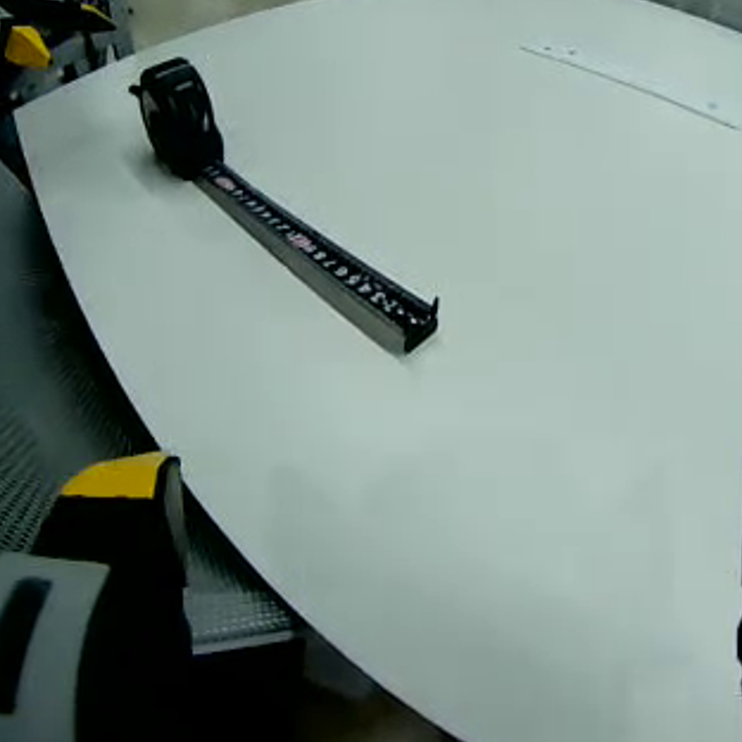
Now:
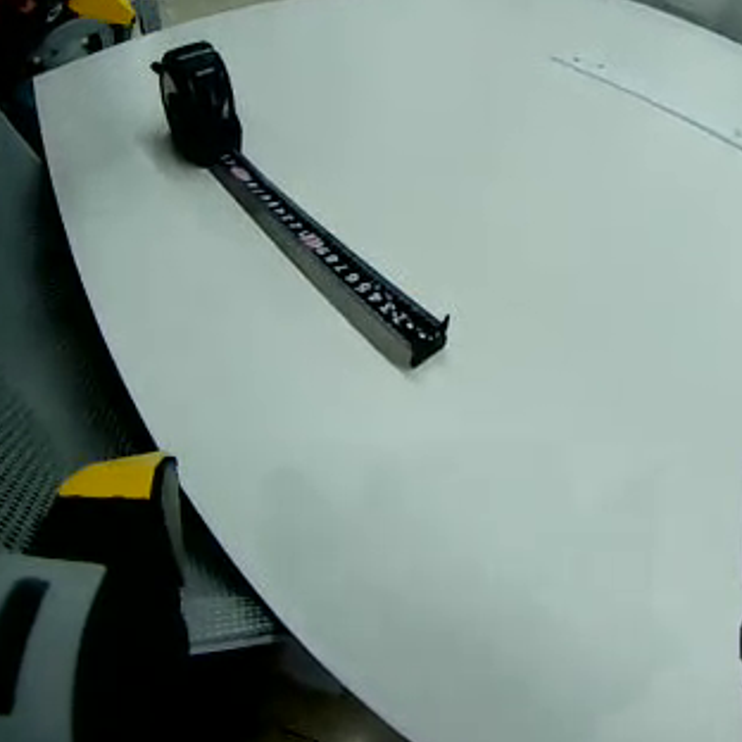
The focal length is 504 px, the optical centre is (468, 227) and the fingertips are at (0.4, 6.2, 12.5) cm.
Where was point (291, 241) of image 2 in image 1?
[279, 242]
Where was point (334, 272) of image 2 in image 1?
[323, 268]
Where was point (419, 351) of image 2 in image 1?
[412, 335]
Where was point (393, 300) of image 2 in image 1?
[383, 290]
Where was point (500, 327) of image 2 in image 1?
[492, 312]
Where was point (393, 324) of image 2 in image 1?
[385, 312]
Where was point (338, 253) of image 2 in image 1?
[326, 249]
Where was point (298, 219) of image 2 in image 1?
[284, 221]
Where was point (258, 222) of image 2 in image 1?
[245, 227]
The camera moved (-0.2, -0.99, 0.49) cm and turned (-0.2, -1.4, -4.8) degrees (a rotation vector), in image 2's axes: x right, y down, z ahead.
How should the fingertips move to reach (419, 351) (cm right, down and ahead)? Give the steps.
Same point in image 1: (412, 335)
Lens distortion: small
Without the rotation = (412, 335) rotated by (0.2, 1.4, 4.8) degrees = (416, 328)
Parallax in y = 328 - 351 = -23 px
Pixels from centre = 328 - 227 = 101 px
Depth = (focal length · move down - pixels from centre · move ahead) / parallax = (504 · (-0.99) - 101 · 0.49) / (-23) = (-498.96 - 49.49) / (-23) = -548.45 / (-23) = 23.8 cm
Right of the camera = (x - centre x) · depth / focal length = (419 - 468) · 23.8 / 504 = -2.3 cm
Down from the camera = (y - centre y) · depth / focal length = (351 - 227) · 23.8 / 504 = 5.9 cm
Offset = (right, down, depth) - fingertips = (-2.3, 5.9, 23.8) - (0.4, 6.2, 12.5) = (-2.7, -0.3, 11.3) cm
If I closed now, would that point be between the fingertips? no
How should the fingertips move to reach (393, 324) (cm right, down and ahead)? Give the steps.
Same point in image 1: (385, 312)
Lens distortion: small
Without the rotation = (385, 312) rotated by (0.2, 1.4, 4.8) degrees = (391, 303)
Parallax in y = 303 - 324 = -21 px
Pixels from centre = 303 - 227 = 76 px
Depth = (focal length · move down - pixels from centre · move ahead) / parallax = (504 · (-0.99) - 76 · 0.49) / (-21) = (-498.96 - 37.24) / (-21) = -536.2 / (-21) = 25.5 cm
Right of the camera = (x - centre x) · depth / focal length = (393 - 468) · 25.5 / 504 = -3.8 cm
Down from the camera = (y - centre y) · depth / focal length = (324 - 227) · 25.5 / 504 = 4.9 cm
Offset = (right, down, depth) - fingertips = (-3.8, 4.9, 25.5) - (0.4, 6.2, 12.5) = (-4.2, -1.3, 13.0) cm
If I closed now, would that point be between the fingertips? no
